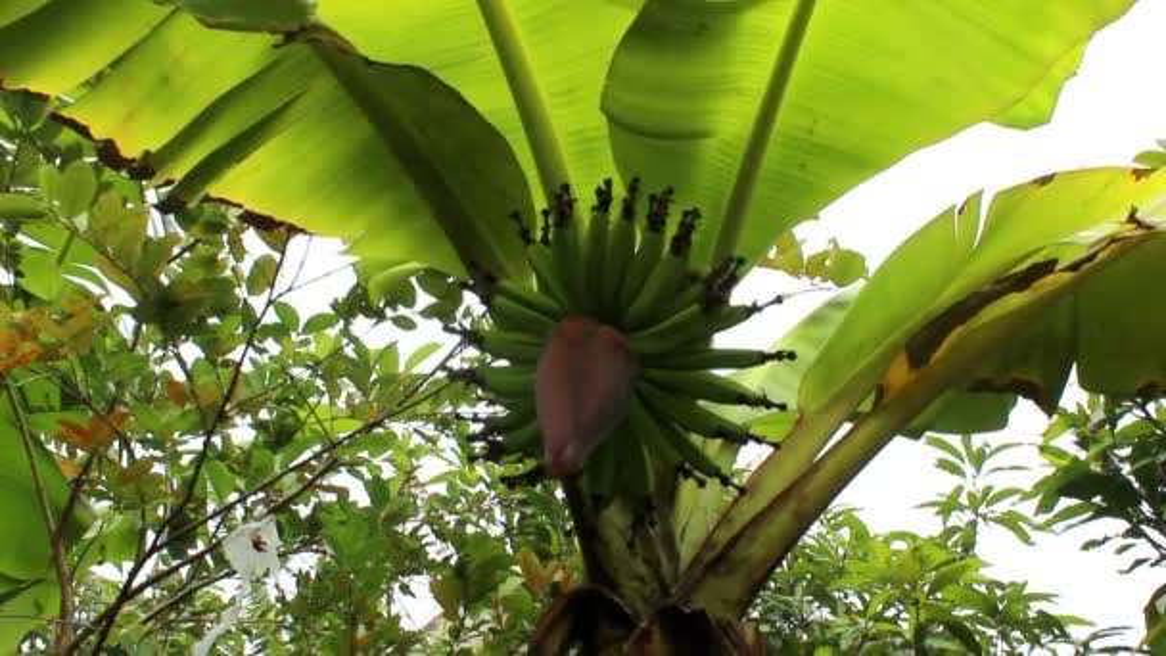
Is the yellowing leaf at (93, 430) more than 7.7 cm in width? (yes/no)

No.

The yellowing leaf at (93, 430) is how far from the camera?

189.5 cm.

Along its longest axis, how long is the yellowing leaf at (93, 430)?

9.0 cm.

